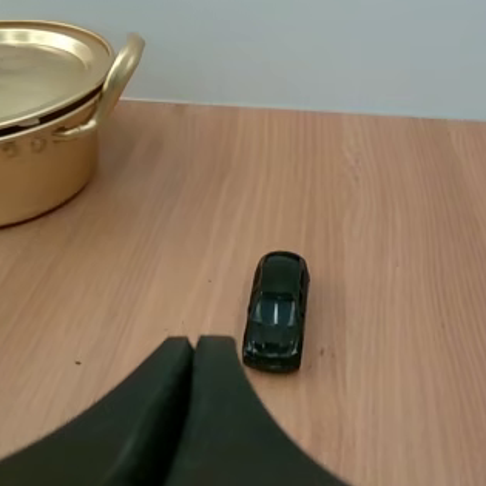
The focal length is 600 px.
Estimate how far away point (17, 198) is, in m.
0.343
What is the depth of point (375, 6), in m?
0.429
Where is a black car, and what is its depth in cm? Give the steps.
Location: (281, 284)
Edges: (249, 308), (304, 314)
Size in pixels = √((304 − 249)² + (314 − 308)²) = 55 px
Real size ≈ 2.6 cm
Distance = focal length × real size ÷ size in pixels = 600 × 2.6 ÷ 55 = 28.4 cm
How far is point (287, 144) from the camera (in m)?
0.443
